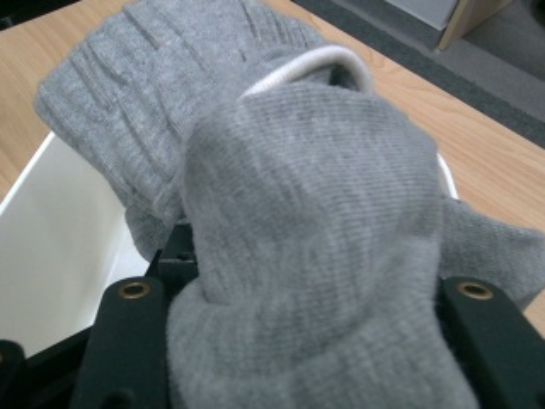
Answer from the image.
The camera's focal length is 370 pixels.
Q1. Is the spot at pixel <87, 297> further away from the camera than the spot at pixel <19, 203>? (Y/N)
A1. Y

Q2. Depth estimate for the spot at pixel <237, 263>, please. Roughly is fine. Tell me briefly.
A2. Depth: 69 millimeters.

Q3. The spot at pixel <404, 154> — depth? Roughly is fine. Tell me briefly.
A3. Depth: 75 millimeters.

